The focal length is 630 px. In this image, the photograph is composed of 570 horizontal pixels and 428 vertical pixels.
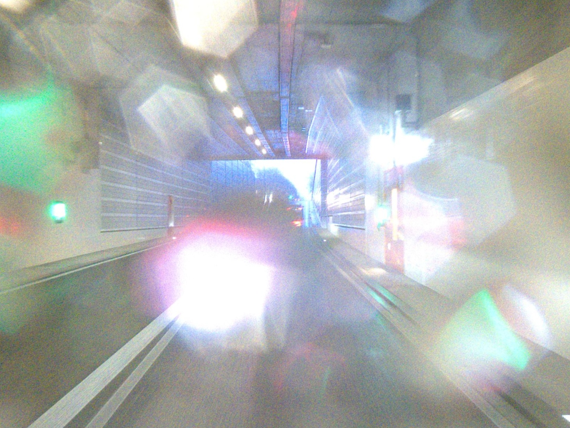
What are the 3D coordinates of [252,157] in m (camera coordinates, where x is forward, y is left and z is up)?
(46.43, 2.42, 3.96)

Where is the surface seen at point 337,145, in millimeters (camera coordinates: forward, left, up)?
(32774, -2707, 3409)

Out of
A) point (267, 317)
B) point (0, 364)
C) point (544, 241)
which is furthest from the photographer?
point (267, 317)

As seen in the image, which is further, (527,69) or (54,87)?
(54,87)

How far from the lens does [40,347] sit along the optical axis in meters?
6.98

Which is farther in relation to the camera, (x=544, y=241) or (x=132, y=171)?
(x=132, y=171)

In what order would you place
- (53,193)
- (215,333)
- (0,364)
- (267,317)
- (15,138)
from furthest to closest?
(53,193) → (15,138) → (267,317) → (215,333) → (0,364)

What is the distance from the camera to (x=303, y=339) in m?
7.27

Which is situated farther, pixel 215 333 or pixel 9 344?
pixel 215 333

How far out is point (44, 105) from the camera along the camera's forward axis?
16.1 m

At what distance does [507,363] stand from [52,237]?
1324 centimetres

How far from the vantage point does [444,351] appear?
6.76m

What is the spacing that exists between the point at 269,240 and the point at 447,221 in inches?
563

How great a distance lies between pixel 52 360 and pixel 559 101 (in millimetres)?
5796

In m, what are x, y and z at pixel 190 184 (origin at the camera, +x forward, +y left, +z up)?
(37.65, 5.61, 1.65)

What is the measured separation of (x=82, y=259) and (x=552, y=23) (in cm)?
1429

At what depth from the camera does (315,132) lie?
3163cm

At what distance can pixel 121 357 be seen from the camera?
6535 mm

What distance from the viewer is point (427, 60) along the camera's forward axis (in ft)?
38.8

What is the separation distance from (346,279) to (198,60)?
21.7 feet

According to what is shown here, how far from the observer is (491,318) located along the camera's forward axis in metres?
8.40

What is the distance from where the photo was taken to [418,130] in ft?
42.1

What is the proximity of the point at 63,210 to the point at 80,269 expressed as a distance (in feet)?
9.19
